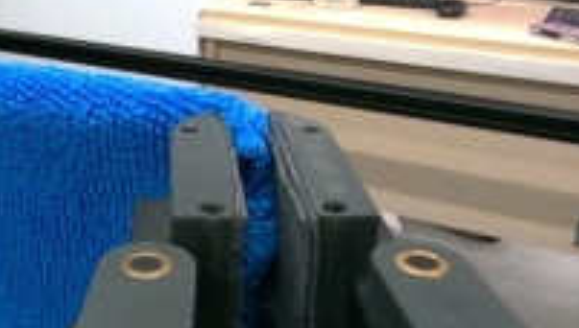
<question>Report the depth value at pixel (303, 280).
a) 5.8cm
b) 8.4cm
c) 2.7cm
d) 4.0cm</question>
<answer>b</answer>
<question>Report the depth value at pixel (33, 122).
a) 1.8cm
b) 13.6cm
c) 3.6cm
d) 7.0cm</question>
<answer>b</answer>
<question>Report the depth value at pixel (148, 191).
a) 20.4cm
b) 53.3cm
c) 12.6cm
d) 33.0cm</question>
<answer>c</answer>
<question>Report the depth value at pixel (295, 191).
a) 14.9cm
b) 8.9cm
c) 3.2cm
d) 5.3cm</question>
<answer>b</answer>
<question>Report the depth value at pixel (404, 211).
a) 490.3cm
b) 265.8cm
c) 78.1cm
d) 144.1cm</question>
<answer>d</answer>
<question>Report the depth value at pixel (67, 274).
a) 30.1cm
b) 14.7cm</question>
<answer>b</answer>
